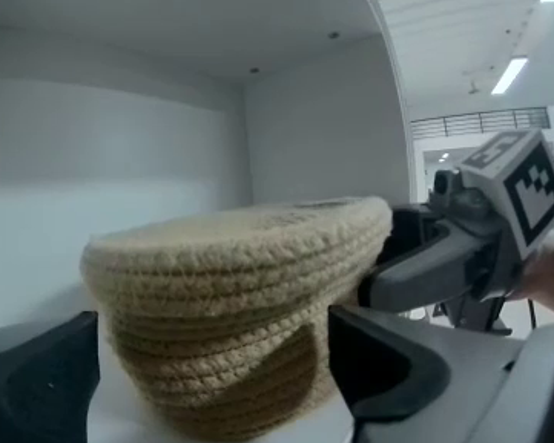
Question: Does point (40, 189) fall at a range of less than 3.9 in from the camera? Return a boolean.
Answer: false

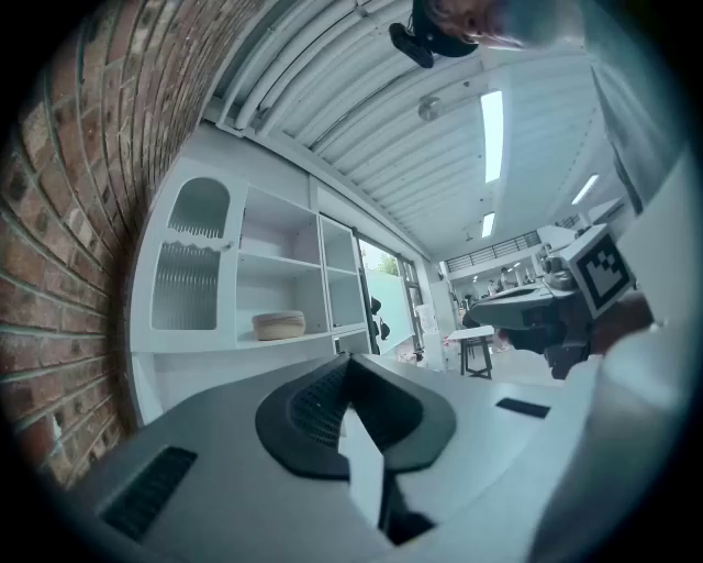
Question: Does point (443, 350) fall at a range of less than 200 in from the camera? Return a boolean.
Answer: true

